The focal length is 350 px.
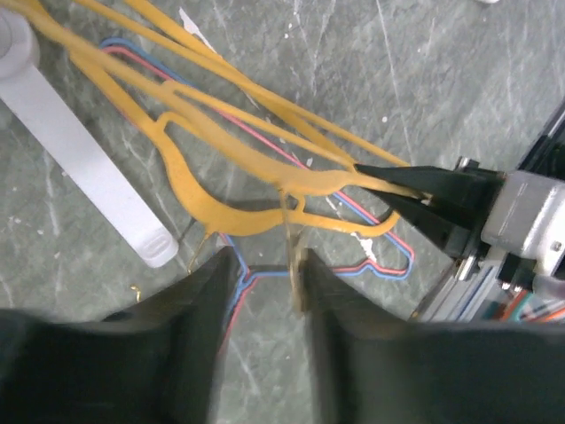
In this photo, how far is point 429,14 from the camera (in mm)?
412

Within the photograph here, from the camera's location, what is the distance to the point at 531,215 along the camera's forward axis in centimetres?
17.2

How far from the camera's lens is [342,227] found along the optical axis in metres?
0.384

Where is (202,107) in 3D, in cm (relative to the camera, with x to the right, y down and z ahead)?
(-6.9, -8.9, 29.8)

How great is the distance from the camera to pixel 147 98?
278mm

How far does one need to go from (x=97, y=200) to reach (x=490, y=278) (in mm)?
544

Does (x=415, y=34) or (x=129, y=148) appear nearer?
(x=129, y=148)

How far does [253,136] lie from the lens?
32.4 centimetres

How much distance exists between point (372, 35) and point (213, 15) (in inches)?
7.02

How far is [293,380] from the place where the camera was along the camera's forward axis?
1.240ft

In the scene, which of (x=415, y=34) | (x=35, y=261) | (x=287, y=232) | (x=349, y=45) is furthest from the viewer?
(x=415, y=34)

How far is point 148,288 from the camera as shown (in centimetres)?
29.5

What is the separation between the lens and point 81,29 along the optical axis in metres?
0.252

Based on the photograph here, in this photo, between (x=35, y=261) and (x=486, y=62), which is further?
(x=486, y=62)

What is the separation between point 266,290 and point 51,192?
20.4cm

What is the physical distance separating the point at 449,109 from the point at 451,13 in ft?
0.379

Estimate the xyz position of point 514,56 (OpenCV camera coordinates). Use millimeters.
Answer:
(336, -225, 499)

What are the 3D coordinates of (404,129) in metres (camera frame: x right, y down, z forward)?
(0.144, -0.099, 0.412)

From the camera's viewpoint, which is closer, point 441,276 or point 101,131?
point 101,131

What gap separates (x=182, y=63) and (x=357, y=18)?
0.197m

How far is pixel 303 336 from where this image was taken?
0.377m

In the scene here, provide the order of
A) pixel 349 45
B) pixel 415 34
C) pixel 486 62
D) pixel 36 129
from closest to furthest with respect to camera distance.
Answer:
pixel 36 129, pixel 349 45, pixel 415 34, pixel 486 62

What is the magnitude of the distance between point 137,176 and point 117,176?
0.083ft
